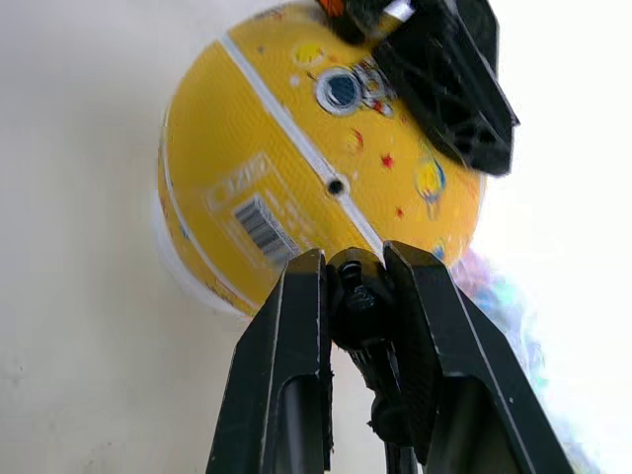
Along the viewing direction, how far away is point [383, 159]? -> It's 12.7 centimeters away.
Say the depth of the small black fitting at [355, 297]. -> Close to 8.1 centimeters.
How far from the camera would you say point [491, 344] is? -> Approximately 6.3 centimeters.
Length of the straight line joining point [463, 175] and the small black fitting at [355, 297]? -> 8.0 centimeters
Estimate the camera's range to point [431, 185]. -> That's 13.2 centimeters.
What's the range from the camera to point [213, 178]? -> I'd estimate 13.1 centimeters.
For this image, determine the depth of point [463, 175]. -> 13.8 centimeters from the camera.
